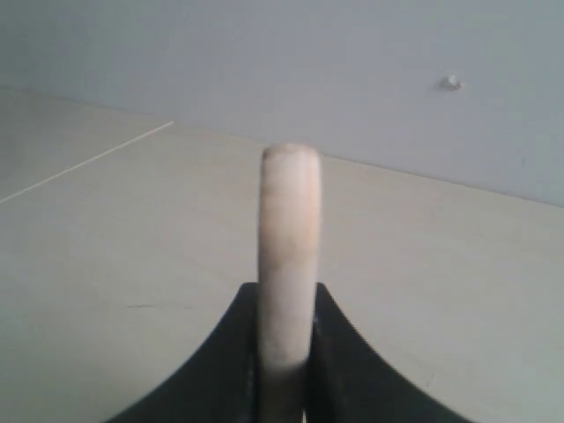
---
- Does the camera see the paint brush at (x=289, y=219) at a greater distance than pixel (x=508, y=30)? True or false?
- False.
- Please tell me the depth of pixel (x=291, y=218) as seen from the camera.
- 7.5 centimetres.
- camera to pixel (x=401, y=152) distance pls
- 56.7 centimetres.
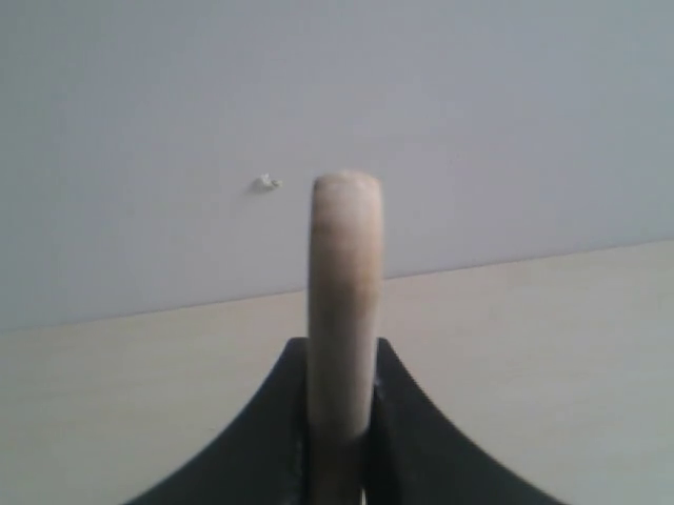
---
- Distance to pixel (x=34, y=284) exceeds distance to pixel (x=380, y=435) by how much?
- 40.6 centimetres.
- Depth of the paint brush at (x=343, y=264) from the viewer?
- 7.2 centimetres.
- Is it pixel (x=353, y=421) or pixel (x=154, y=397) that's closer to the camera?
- Pixel (x=353, y=421).
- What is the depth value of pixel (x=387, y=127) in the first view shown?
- 56.2 centimetres.
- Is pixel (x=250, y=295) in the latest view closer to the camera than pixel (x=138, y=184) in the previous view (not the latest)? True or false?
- True.
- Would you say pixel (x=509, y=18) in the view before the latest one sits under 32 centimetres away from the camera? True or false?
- False.
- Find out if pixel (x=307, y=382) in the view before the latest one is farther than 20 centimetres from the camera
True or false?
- False.
